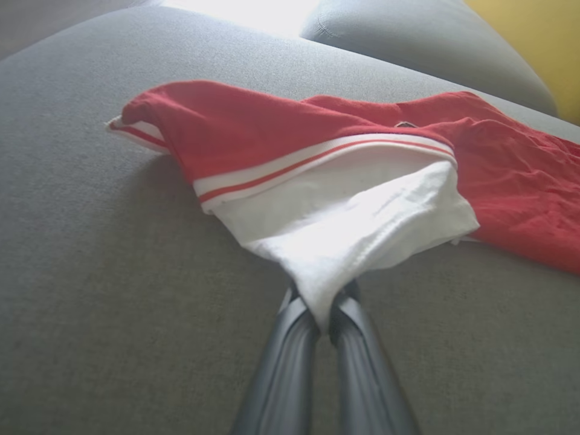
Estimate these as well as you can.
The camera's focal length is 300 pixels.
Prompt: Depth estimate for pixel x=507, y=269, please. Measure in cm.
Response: 16.9 cm.

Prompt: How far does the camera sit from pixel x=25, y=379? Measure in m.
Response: About 0.114 m from the camera.

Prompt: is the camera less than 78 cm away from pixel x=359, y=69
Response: yes

